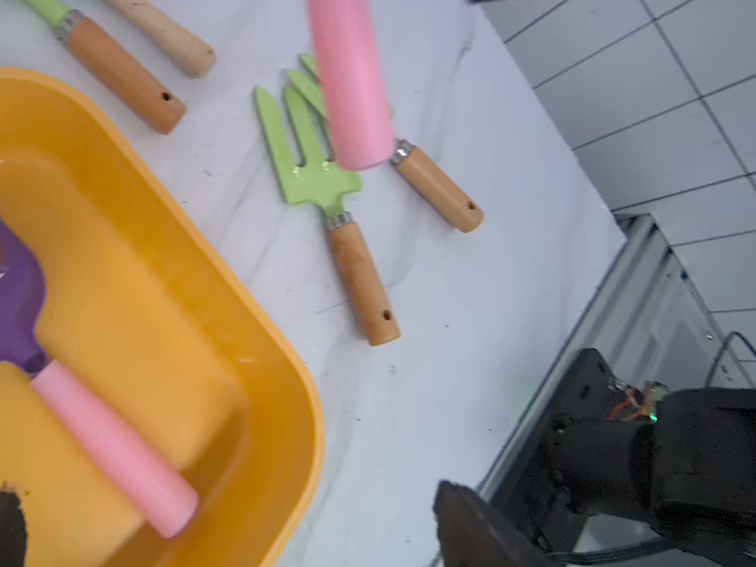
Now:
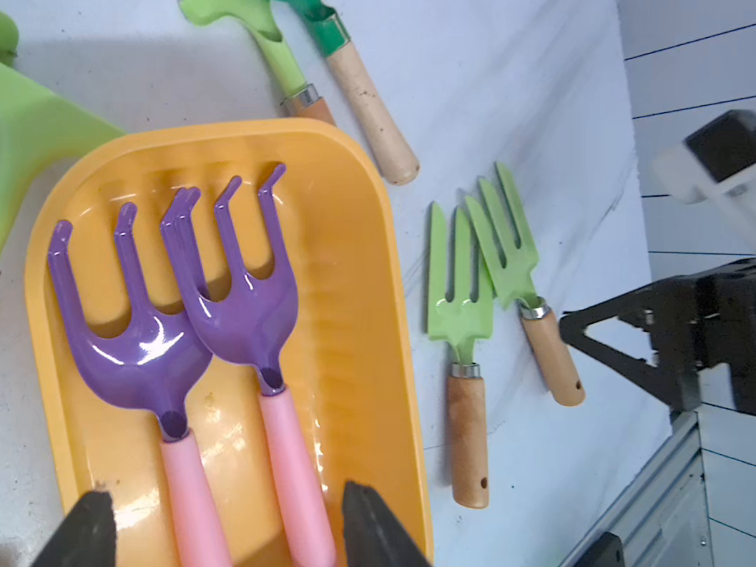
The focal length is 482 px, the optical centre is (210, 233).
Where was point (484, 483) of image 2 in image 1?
[387, 315]
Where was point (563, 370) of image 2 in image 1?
[449, 195]
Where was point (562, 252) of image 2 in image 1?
[422, 99]
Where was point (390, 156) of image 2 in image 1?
[179, 50]
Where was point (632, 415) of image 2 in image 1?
[568, 229]
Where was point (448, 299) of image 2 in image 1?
[301, 166]
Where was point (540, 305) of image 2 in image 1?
[401, 146]
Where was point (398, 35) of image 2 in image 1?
out of view
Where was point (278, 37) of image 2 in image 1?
out of view
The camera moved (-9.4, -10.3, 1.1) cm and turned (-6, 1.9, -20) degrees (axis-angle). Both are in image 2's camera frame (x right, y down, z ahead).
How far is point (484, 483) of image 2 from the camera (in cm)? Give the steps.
Same point in image 1: (387, 315)
Lens distortion: small, but non-square pixels can throw off triangulation
Depth ≈ 32.8 cm
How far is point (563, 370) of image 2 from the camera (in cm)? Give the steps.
Same point in image 1: (449, 195)
Lens distortion: small, but non-square pixels can throw off triangulation
Depth ≈ 37.7 cm
